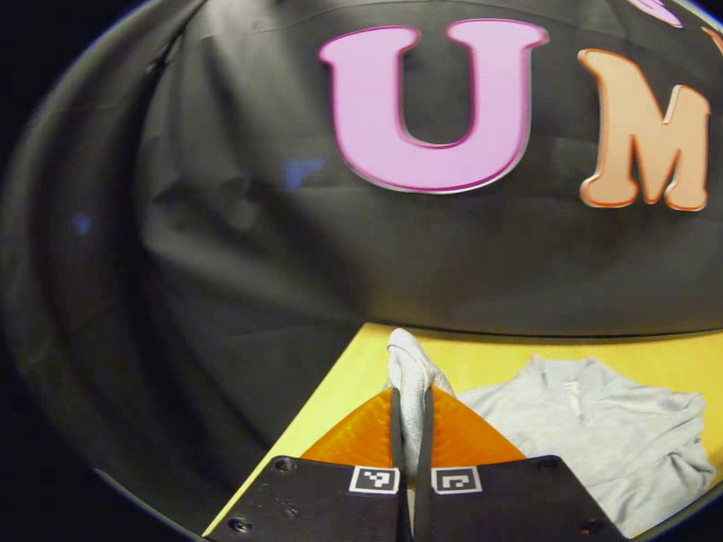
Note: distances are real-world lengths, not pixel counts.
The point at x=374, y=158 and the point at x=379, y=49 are 0.201 meters apart.
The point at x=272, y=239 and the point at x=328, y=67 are 0.344 meters apart.
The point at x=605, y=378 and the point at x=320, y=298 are 0.541 meters apart.
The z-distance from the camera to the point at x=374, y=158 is 0.393 meters.
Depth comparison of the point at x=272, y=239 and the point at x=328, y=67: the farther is the point at x=272, y=239.
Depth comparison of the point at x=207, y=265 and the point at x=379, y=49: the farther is the point at x=207, y=265.
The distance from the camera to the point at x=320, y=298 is 0.557 meters.
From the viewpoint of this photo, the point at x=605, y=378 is 0.306 meters away.
